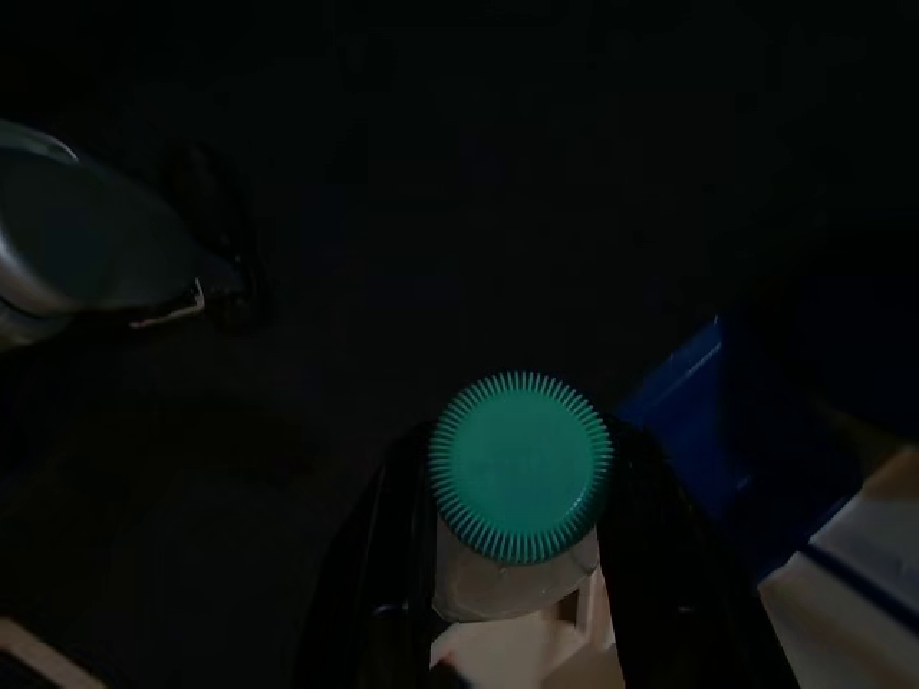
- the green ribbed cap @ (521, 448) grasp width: 0.03 meters
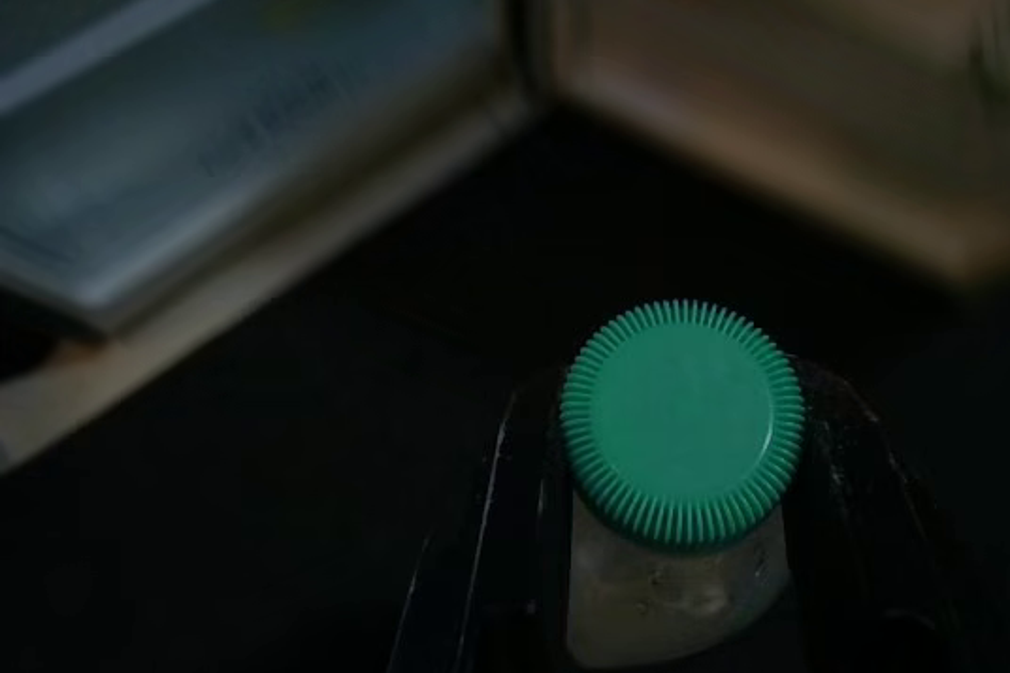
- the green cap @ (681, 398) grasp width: 0.03 meters
